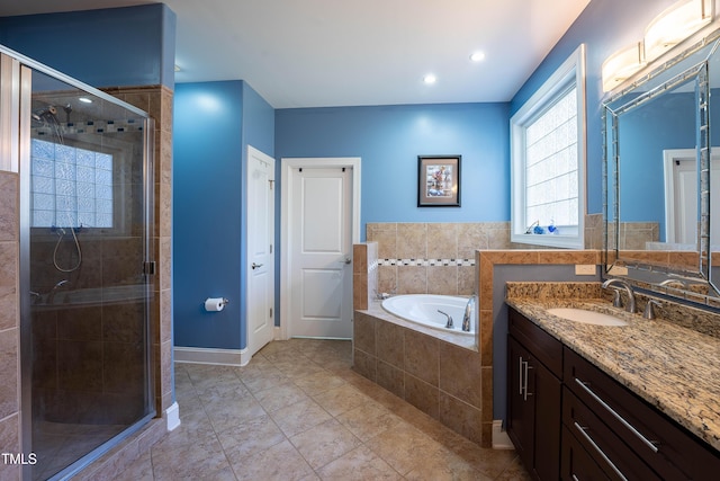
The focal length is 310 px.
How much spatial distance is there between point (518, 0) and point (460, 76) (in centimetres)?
88

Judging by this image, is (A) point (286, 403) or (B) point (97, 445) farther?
(A) point (286, 403)

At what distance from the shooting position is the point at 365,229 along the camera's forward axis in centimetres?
333

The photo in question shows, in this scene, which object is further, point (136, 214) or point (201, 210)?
point (201, 210)

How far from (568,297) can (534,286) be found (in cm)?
19

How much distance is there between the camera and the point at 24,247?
121cm

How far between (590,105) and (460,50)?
968mm

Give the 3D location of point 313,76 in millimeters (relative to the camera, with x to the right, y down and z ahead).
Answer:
(-407, -1433, 2686)

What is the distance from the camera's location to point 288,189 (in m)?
3.39

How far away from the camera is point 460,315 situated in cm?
288

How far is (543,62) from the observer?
2414 mm

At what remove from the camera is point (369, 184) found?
10.9 ft

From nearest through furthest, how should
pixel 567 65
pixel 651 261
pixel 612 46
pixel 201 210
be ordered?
pixel 651 261
pixel 612 46
pixel 567 65
pixel 201 210

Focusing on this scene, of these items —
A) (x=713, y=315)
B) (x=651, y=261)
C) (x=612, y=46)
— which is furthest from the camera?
(x=612, y=46)

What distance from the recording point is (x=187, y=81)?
274 centimetres

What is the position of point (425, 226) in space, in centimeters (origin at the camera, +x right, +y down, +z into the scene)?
(70, -14, 326)

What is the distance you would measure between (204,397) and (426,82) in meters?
3.13

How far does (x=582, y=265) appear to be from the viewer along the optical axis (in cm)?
166

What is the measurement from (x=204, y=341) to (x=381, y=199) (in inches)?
86.1

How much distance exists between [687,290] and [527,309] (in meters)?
0.56

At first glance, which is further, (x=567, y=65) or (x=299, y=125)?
(x=299, y=125)

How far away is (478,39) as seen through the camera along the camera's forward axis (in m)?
2.15

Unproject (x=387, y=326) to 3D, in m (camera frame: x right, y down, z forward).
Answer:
(0.21, 0.64, 2.31)
